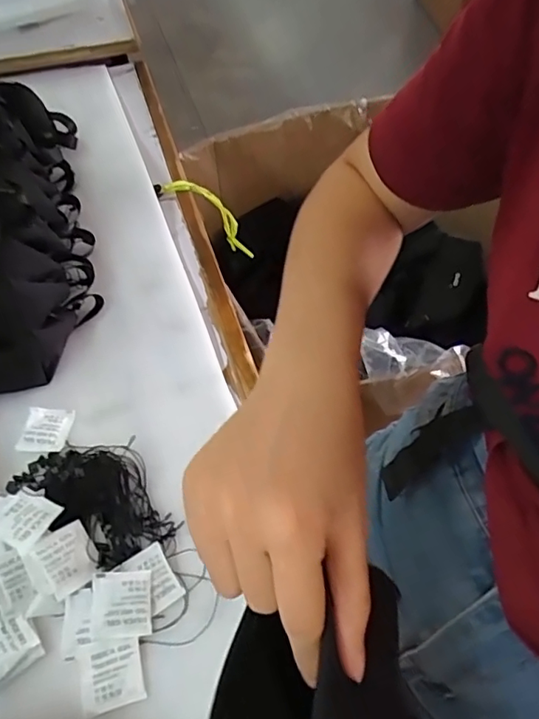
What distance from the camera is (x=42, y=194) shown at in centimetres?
55.8

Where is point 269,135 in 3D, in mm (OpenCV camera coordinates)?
(1, -424, 1032)

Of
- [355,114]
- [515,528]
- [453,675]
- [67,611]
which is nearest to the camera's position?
[515,528]

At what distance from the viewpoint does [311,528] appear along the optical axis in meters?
0.202

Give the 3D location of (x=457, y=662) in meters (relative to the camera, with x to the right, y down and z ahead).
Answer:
(0.111, 0.179, 0.322)

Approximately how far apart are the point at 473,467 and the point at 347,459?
0.147 metres

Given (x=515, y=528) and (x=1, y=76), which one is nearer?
(x=515, y=528)

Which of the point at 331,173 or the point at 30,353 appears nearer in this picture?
the point at 331,173

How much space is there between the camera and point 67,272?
0.529 meters

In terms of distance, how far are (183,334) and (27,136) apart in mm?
293

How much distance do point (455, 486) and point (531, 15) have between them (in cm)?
25.3

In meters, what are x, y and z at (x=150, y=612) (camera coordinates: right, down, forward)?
(-0.082, 0.173, 0.373)

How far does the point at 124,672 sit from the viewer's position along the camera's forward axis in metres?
0.351

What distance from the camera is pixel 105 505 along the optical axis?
1.354ft

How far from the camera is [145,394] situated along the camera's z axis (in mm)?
481

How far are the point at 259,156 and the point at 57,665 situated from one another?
914 millimetres

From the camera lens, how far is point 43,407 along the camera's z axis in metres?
0.467

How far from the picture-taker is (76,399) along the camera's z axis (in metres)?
0.471

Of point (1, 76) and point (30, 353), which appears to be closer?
point (30, 353)

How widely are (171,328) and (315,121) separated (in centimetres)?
74.2

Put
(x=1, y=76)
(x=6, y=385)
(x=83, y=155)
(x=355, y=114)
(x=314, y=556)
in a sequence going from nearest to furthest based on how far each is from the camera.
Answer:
(x=314, y=556) < (x=6, y=385) < (x=83, y=155) < (x=1, y=76) < (x=355, y=114)

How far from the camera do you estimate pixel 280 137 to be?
1050 mm

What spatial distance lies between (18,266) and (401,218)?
0.318 metres
